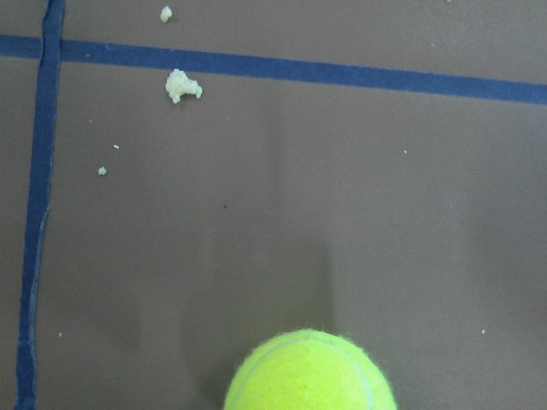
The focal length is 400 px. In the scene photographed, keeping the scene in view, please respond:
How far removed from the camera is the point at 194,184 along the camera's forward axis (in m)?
0.189

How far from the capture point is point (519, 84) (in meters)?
0.195

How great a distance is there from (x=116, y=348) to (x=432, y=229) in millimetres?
163

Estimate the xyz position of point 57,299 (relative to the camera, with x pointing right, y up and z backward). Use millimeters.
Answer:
(-102, -44, -187)

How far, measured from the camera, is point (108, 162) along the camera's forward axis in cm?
18.7

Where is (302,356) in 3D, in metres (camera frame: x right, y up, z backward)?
(0.011, -0.054, -0.142)

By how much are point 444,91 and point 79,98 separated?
0.175 m

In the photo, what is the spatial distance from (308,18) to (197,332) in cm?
16.0

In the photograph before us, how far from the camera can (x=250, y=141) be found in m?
0.190

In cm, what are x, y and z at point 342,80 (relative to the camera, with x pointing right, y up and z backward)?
(3.3, 6.1, -19.2)

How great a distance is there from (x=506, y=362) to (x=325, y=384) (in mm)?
119

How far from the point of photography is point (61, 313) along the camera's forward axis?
18.7 cm

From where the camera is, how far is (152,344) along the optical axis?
189mm

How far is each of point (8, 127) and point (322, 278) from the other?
0.539ft

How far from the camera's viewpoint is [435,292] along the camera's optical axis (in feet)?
0.640

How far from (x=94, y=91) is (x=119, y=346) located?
0.121 meters

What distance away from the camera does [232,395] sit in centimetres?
14.6

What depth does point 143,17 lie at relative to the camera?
0.614 ft
